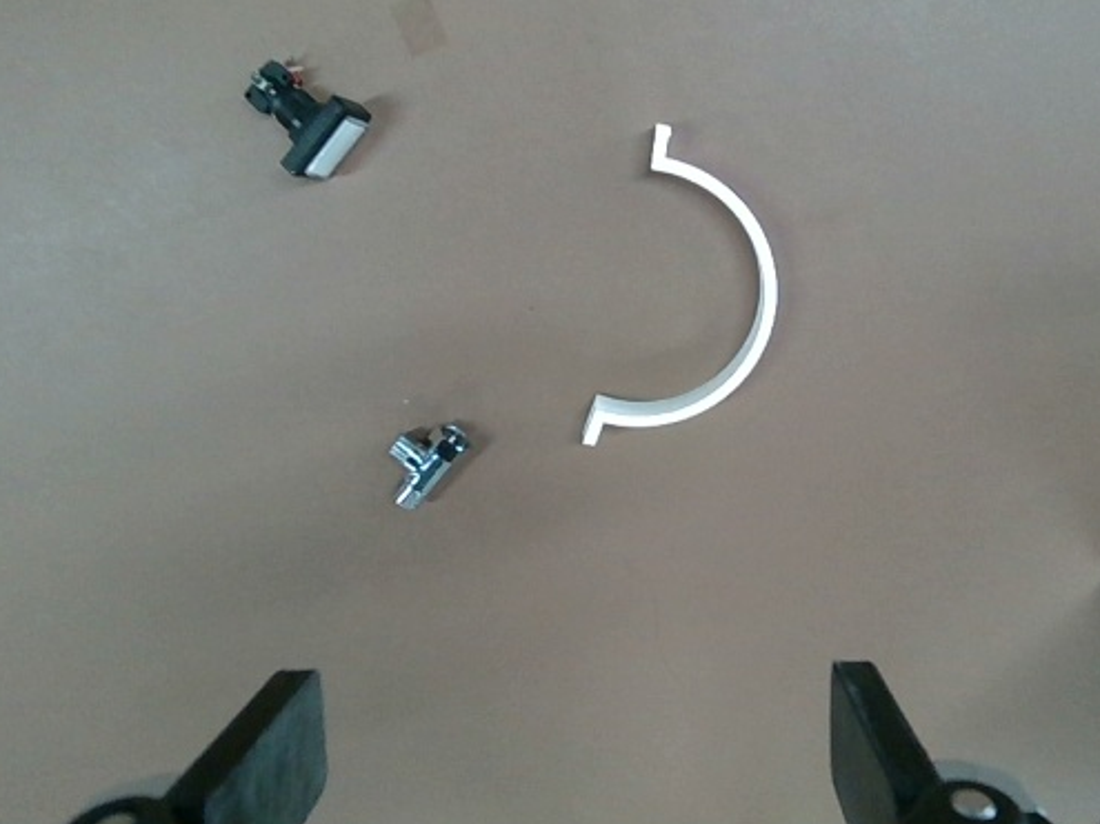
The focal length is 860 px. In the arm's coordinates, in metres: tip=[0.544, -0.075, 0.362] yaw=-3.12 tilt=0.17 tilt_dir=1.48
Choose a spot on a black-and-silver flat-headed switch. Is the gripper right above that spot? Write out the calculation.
Black-and-silver flat-headed switch: at (314, 121)
Spot straight below the gripper: (629, 306)
Gap right in the picture ≈ -0.172 m
Gap up in the picture ≈ 0.112 m
Picture right, in the arm's axes = (cos(yaw), sin(yaw)) = (cos(-3.12), sin(-3.12)) = (-1.000, -0.022)
Picture up, in the arm's axes = (-sin(yaw), cos(yaw)) = (0.022, -1.000)
Move = gap right × picture right + gap up × picture up = -0.172 × (-1.000, -0.022) + 0.112 × (0.022, -1.000) = (0.174, -0.108) m
Goal = tip + move = (0.544, -0.075) + (0.174, -0.108) = (0.718, -0.183) m
Distance to move = √(0.174² + (-0.108)²) = 0.205 m
Lined up (within 0.02 m)? 0.205 ≥ 0.02, so no
